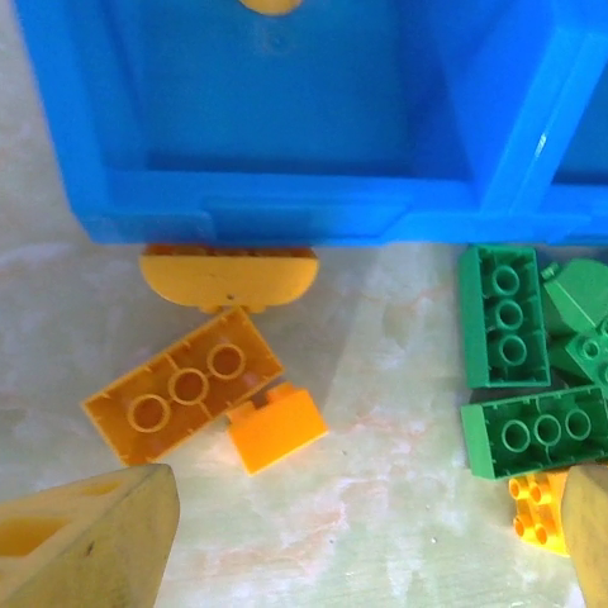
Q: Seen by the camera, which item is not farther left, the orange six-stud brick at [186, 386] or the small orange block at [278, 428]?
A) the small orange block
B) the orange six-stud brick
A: A)
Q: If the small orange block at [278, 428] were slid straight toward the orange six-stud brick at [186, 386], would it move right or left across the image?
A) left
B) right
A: A)
